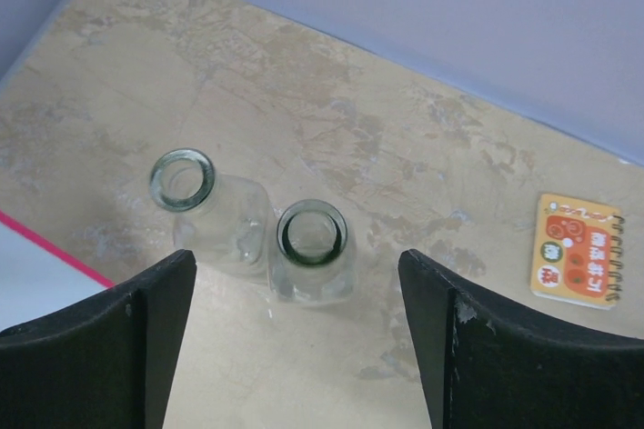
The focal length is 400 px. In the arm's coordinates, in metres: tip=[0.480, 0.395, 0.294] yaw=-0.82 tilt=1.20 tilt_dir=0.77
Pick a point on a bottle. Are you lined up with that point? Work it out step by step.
Bottle: pixel (215, 205)
Spot straight below the gripper: (298, 263)
Gap right in the picture ≈ -0.039 m
Gap up in the picture ≈ 0.028 m
Picture right, in the arm's axes = (cos(yaw), sin(yaw)) = (cos(-0.82), sin(-0.82)) = (0.682, -0.731)
Picture up, in the arm's axes = (-sin(yaw), cos(yaw)) = (0.731, 0.682)
Move = gap right × picture right + gap up × picture up = -0.039 × (0.682, -0.731) + 0.028 × (0.731, 0.682) = (-0.006, 0.048) m
New position = tip + move = (0.480, 0.395) + (-0.006, 0.048) = (0.474, 0.443) m
Distance to move = √((-0.006)² + 0.048²) = 0.048 m
Lined up (within 0.02 m)? 0.048 ≥ 0.02, so no
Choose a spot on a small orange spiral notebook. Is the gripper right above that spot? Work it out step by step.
Small orange spiral notebook: pixel (576, 278)
Spot straight below the gripper: (298, 263)
Gap right in the picture ≈ 0.271 m
Gap up in the picture ≈ 0.030 m (as if seen from straight overhead; perspective puts the point's pixel below the landing spot)
Picture right, in the arm's axes = (cos(yaw), sin(yaw)) = (cos(-0.82), sin(-0.82)) = (0.682, -0.731)
Picture up, in the arm's axes = (-sin(yaw), cos(yaw)) = (0.731, 0.682)
Move = gap right × picture right + gap up × picture up = 0.271 × (0.682, -0.731) + 0.030 × (0.731, 0.682) = (0.207, -0.178) m
New position = tip + move = (0.480, 0.395) + (0.207, -0.178) = (0.687, 0.217) m
Distance to move = √(0.207² + (-0.178)²) = 0.273 m
Lined up (within 0.02 m)? 0.273 ≥ 0.02, so no
